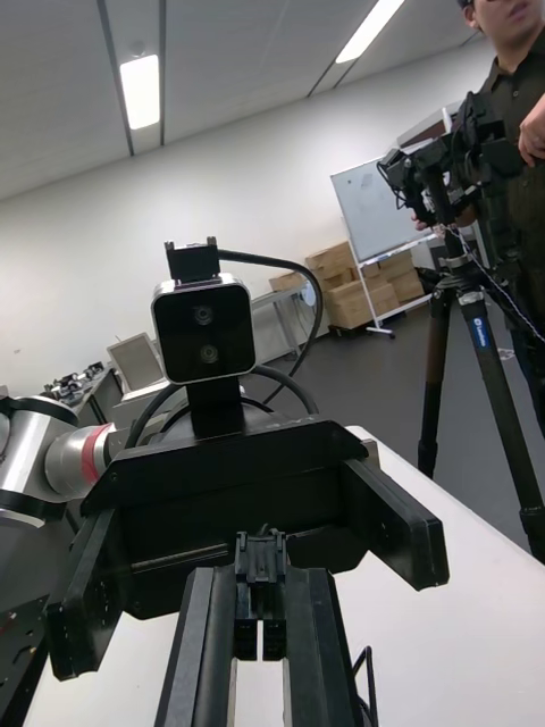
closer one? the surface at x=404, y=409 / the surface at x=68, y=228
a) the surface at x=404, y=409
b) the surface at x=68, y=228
a
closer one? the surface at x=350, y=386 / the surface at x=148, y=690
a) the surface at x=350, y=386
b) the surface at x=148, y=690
b
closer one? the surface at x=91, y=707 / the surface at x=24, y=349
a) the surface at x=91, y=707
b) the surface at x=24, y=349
a
